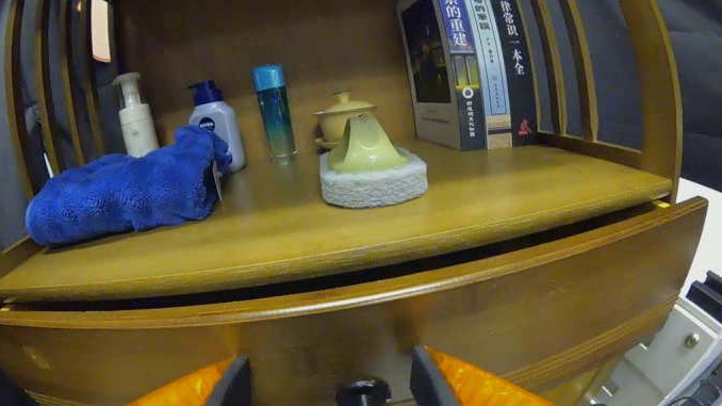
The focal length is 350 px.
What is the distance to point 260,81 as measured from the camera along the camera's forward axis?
0.397m

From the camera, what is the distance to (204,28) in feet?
1.386

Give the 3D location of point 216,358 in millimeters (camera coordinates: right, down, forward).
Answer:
(-60, 75, 125)

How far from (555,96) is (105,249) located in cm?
46.0

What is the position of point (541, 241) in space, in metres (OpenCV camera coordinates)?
(0.107, 0.024, 0.185)

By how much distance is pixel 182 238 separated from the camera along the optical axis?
210 millimetres

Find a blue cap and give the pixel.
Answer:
(207, 92)

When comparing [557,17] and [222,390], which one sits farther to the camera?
[557,17]

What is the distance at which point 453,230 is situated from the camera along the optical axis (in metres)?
0.177

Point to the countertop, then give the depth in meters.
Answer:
(328,234), 0.191 meters

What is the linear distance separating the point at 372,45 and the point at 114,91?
38.1 centimetres

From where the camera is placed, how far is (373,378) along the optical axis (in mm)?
136

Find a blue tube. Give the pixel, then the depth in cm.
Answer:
(272, 113), 41.9 cm

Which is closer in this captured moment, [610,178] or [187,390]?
[187,390]

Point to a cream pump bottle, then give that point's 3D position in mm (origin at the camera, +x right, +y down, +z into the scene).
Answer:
(134, 114), at (-291, -139, 373)

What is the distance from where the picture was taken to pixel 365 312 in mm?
129

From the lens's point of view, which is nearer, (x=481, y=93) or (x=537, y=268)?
(x=537, y=268)

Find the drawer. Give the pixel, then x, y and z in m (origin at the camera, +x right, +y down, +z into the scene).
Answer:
[317,325], at (-0.016, 0.054, 0.127)

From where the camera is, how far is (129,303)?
0.521 ft

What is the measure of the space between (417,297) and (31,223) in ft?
0.955

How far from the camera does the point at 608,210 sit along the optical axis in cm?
19.1

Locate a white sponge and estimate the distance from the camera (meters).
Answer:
[374,185], 0.228 meters
